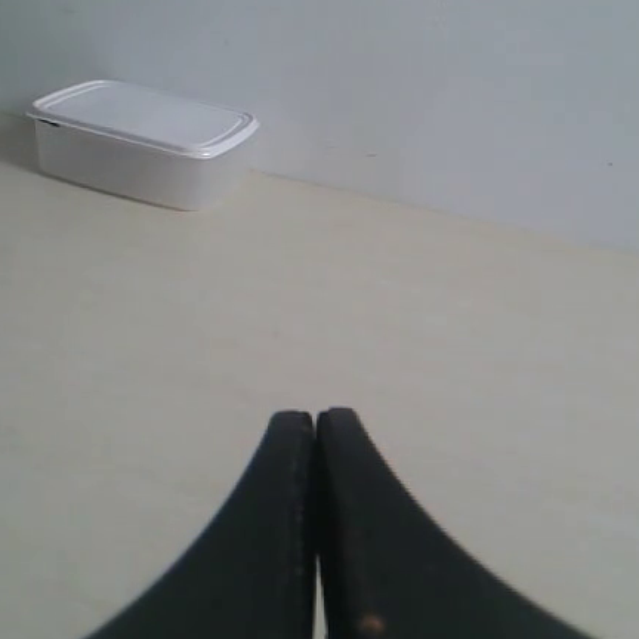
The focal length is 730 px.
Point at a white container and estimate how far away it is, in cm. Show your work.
Pixel: (116, 138)
Endpoints: (29, 115), (246, 170)
Size in pixels = sqrt((246 - 29)^2 + (170 - 115)^2) = 224 px
Real size ≈ 19.6 cm
Depth = focal length * real size / size in pixels = 730 * 19.6 / 224 = 63.9 cm
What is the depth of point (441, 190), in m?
0.703
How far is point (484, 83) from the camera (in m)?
0.644
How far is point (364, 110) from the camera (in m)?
0.685
